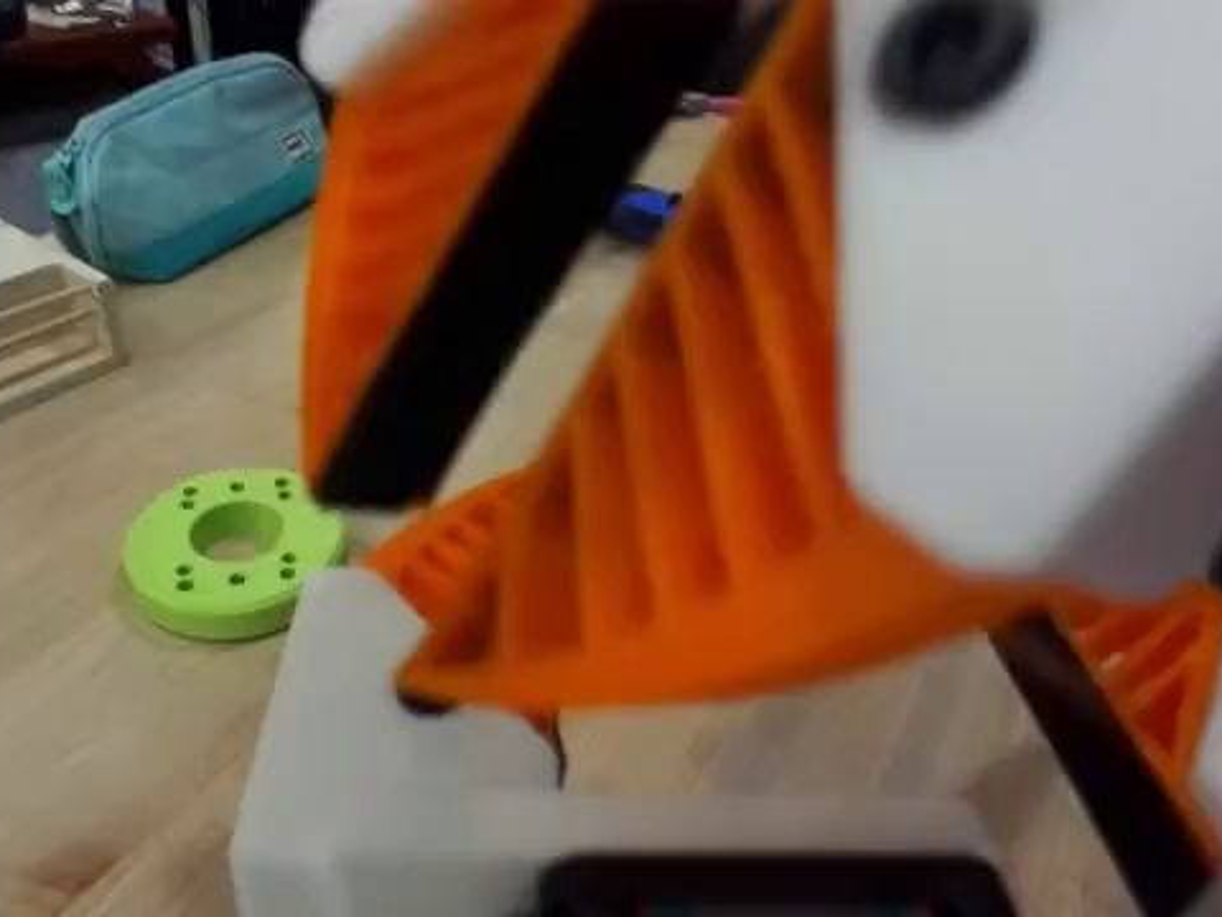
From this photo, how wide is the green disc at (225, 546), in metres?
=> About 0.086 m
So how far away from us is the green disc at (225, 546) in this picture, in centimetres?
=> About 40.1 cm
